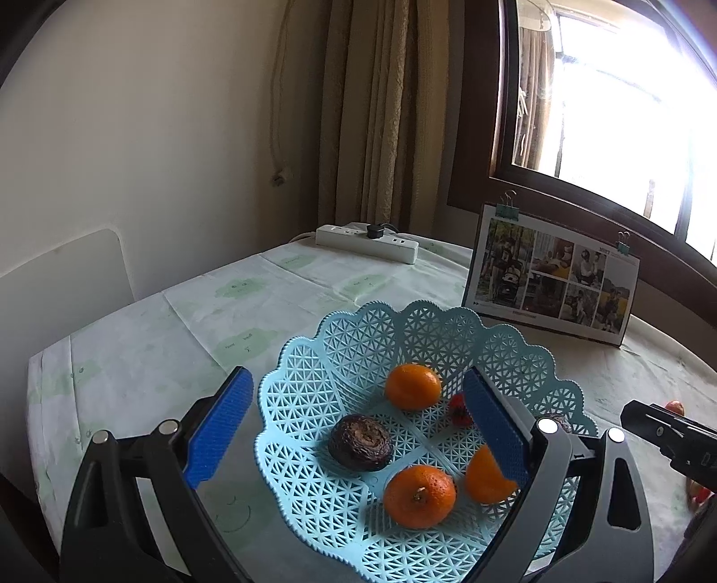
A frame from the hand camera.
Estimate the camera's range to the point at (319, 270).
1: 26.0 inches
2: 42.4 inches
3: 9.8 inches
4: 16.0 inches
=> 4
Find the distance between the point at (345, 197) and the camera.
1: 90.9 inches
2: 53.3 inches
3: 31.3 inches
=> 3
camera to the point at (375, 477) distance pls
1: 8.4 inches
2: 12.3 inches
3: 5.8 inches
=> 3
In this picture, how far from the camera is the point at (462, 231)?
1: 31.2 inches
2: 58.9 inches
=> 1
